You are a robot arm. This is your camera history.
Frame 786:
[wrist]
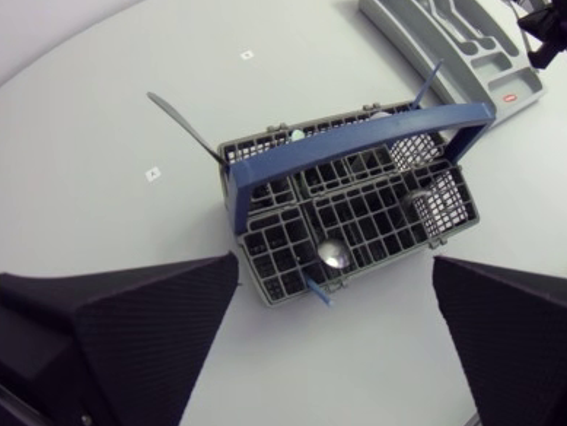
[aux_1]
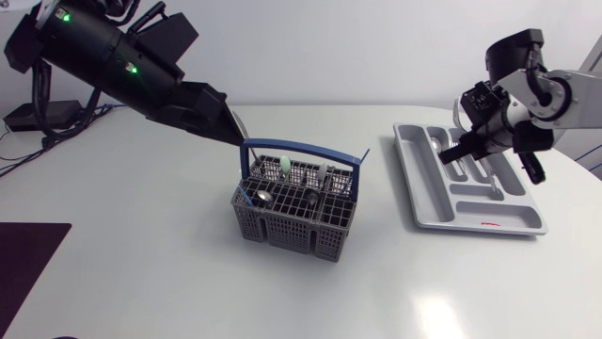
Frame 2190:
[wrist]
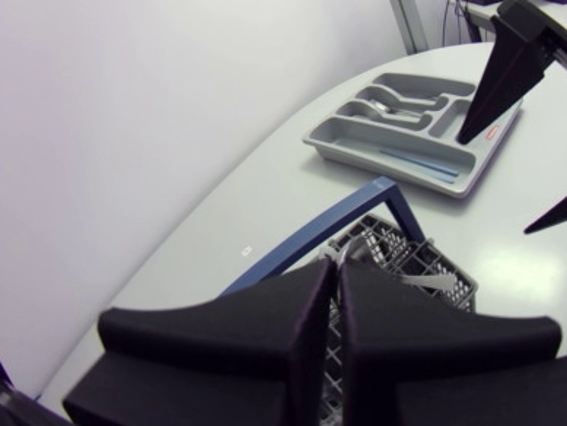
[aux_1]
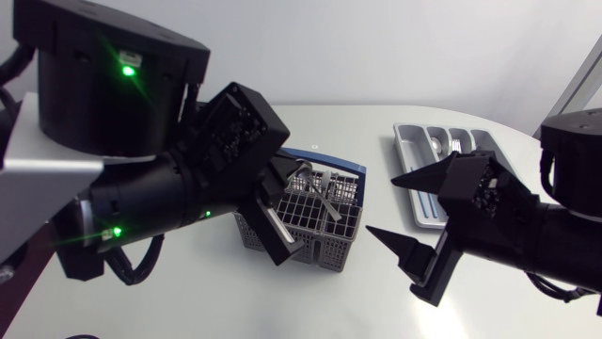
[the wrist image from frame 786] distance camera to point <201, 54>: 47.3 centimetres
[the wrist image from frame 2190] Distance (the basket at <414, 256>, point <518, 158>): 31.9 centimetres
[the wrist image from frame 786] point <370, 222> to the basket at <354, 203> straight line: 2.2 centimetres
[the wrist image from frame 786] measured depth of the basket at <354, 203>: 28.7 centimetres
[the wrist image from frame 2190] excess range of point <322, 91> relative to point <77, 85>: 41.7 centimetres
